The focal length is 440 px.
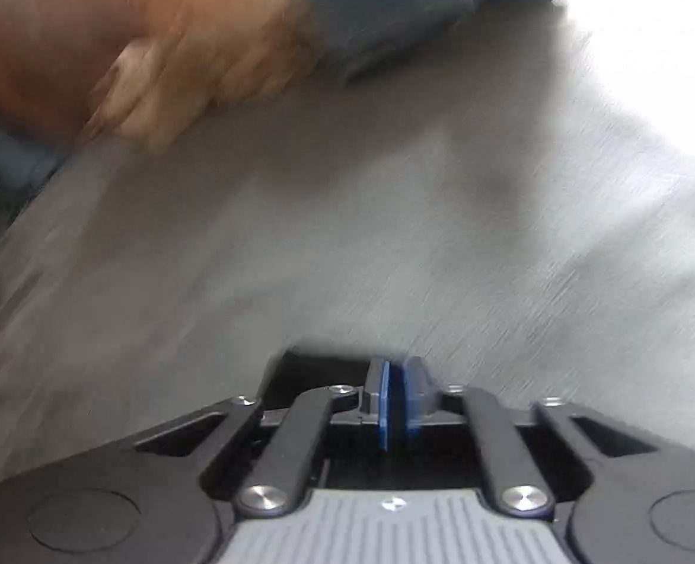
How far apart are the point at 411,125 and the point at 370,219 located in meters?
0.096

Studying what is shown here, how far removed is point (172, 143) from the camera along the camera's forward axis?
43.2 centimetres

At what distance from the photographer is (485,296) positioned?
0.625ft

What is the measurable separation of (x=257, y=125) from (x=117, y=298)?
0.198 meters

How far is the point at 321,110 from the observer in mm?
357

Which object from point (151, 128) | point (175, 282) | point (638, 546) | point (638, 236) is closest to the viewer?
point (638, 546)

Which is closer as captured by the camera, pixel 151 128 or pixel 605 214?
pixel 605 214

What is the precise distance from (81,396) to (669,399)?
0.323 metres

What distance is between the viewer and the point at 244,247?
27.5cm

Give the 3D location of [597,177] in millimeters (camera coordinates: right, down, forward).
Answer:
(136, -58, 209)

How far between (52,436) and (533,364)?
294mm

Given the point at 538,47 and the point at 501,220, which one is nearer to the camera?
the point at 501,220

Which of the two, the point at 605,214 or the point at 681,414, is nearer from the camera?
the point at 681,414

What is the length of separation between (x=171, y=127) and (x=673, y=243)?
44.2 cm

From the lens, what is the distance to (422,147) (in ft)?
0.907

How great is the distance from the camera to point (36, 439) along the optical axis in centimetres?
23.9

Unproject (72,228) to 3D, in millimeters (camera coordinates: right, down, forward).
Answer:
(-307, -57, 416)

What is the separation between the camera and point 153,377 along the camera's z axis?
23.4 cm

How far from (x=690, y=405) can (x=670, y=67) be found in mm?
286

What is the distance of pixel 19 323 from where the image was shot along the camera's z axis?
34.6 centimetres

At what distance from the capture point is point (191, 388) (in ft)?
0.716

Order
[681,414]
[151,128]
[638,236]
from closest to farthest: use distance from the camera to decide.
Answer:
[681,414] < [638,236] < [151,128]

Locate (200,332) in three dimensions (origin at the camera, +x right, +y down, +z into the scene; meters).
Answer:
(-0.084, 0.029, 0.241)
